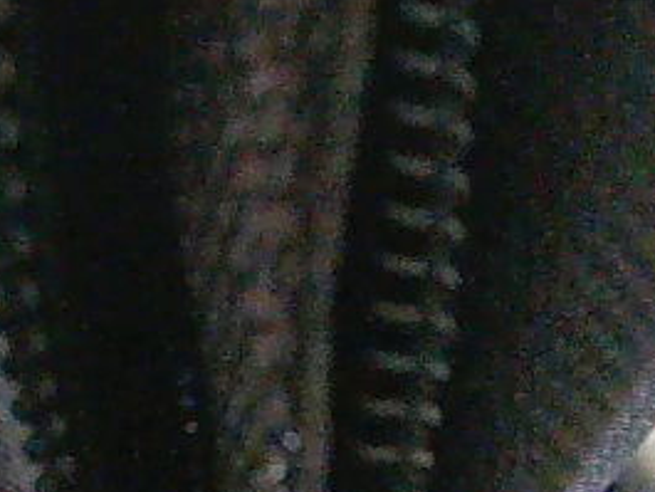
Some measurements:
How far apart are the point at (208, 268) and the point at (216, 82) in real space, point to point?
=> 1 cm
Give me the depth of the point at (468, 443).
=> 7 cm
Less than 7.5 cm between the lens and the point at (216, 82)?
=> Yes
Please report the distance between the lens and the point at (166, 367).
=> 6 cm
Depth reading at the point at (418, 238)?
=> 6 cm
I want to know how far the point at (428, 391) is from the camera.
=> 6 cm
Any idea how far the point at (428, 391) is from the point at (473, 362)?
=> 1 cm
